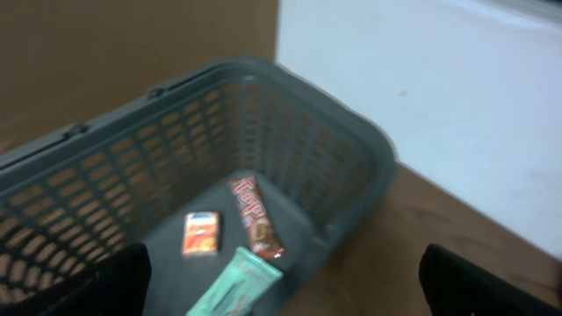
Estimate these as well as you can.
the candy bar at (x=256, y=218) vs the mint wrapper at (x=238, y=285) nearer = the mint wrapper
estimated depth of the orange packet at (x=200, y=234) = 479 millimetres
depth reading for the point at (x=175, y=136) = 416 millimetres
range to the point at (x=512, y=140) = 500 millimetres
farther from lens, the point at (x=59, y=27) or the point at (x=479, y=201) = the point at (x=479, y=201)
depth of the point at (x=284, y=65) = 776 millimetres
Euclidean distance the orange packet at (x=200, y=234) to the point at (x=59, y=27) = 373 millimetres
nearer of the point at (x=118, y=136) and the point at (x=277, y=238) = the point at (x=118, y=136)
